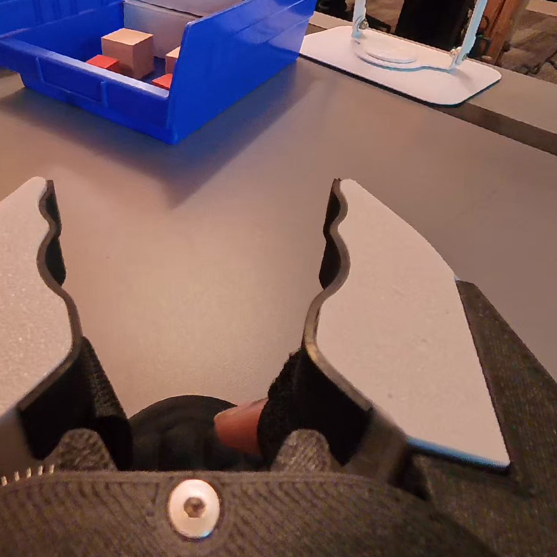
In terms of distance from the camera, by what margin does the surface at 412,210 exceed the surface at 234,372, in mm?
around 118 millimetres
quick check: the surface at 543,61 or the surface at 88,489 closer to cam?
the surface at 88,489
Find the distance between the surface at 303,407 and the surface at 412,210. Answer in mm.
around 278 millimetres
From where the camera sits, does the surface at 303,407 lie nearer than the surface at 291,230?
yes
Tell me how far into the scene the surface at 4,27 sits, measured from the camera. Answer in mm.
around 328 millimetres
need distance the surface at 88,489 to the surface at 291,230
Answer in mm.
around 254 millimetres
